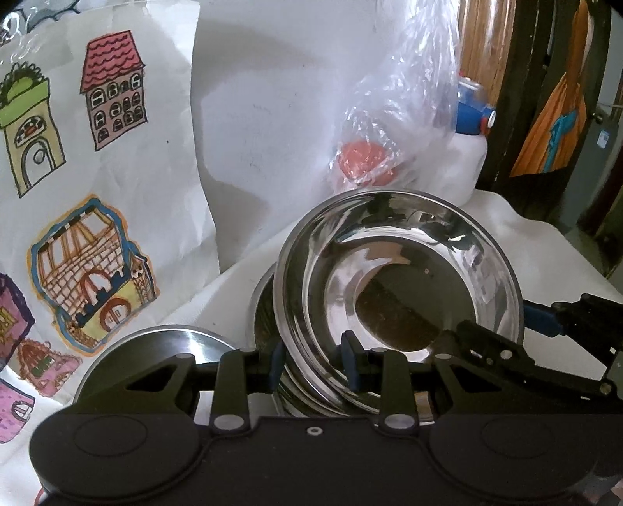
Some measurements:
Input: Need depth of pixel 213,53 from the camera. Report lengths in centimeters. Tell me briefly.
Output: Approximately 14.0 centimeters.
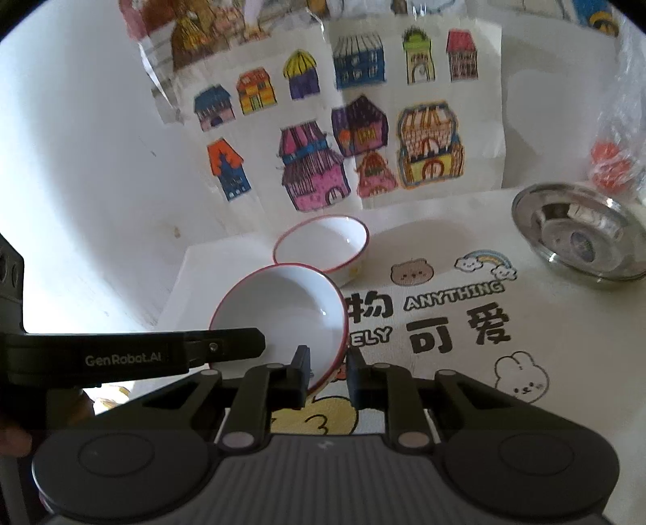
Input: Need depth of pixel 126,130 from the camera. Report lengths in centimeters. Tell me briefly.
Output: Approximately 29.3 centimeters.
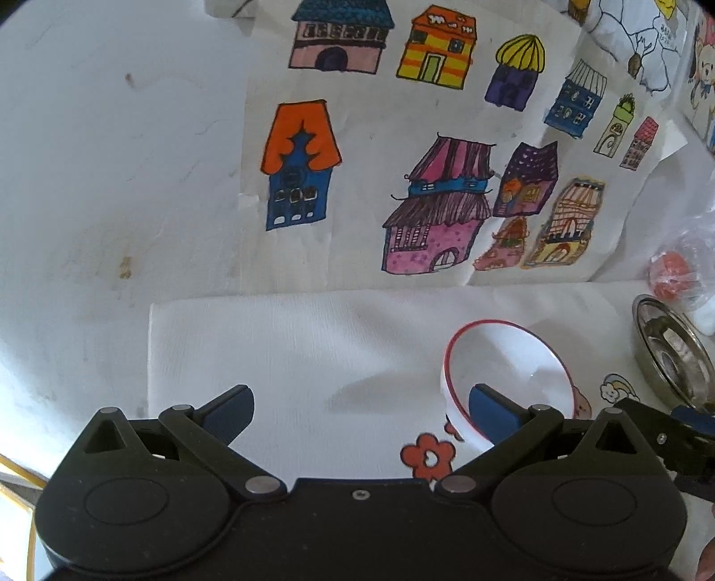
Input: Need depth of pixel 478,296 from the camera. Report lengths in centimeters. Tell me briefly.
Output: Approximately 27.1 centimeters.
